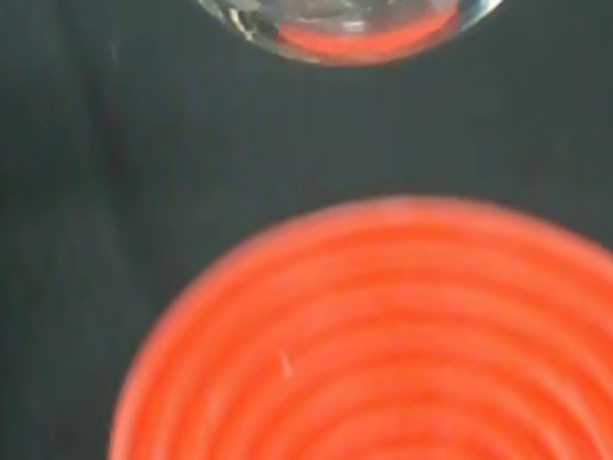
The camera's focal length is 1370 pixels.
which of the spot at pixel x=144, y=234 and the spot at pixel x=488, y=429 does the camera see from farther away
spot at pixel x=144, y=234

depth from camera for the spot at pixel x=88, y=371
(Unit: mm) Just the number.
300

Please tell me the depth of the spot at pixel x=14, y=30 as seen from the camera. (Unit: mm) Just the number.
337

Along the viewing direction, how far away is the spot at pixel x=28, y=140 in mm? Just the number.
324

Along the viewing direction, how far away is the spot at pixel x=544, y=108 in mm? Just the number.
320

